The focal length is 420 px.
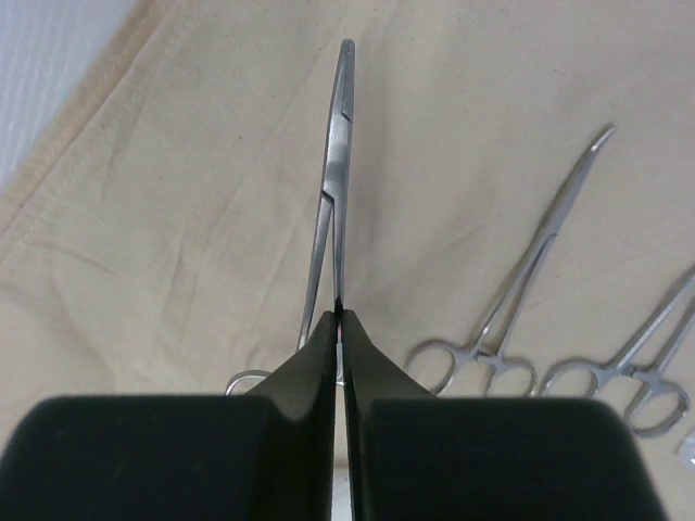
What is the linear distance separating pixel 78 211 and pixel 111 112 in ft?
0.118

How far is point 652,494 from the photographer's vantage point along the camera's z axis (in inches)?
1.18

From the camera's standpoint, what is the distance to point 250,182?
14.1cm

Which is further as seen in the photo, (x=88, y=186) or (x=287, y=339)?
(x=287, y=339)

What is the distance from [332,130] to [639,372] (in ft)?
0.563

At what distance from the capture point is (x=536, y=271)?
16.3 cm

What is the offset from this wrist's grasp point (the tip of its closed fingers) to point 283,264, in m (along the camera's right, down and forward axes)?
(-0.020, -0.018, 0.005)

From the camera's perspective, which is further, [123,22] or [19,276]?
[19,276]

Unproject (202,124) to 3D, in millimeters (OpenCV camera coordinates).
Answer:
(-44, -43, 133)

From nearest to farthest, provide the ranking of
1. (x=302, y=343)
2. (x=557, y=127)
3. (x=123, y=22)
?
(x=123, y=22) → (x=557, y=127) → (x=302, y=343)

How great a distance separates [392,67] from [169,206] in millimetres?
86

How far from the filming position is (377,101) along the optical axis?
0.440ft

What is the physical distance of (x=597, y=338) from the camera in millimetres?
178

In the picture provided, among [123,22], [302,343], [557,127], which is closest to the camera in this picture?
[123,22]

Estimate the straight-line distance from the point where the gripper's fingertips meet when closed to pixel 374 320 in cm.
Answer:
2.2

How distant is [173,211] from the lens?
5.62 inches

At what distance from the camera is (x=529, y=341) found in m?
0.176

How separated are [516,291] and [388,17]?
0.359ft

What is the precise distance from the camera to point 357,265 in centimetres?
15.6

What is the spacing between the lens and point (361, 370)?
0.297ft

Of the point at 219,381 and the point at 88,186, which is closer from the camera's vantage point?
the point at 88,186

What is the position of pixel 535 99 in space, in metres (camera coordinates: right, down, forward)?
(0.064, -0.052, 0.137)

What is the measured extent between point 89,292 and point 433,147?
133 millimetres

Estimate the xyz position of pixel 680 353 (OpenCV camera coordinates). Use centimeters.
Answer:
(15.0, 4.2, 18.4)

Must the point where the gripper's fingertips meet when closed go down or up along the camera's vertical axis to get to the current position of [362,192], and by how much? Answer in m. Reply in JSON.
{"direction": "up", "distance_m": 0.043}

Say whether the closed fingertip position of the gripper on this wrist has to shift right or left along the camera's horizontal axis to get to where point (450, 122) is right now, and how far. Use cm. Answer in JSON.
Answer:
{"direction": "right", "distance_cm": 3.7}

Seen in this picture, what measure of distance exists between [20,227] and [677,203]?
0.236 m
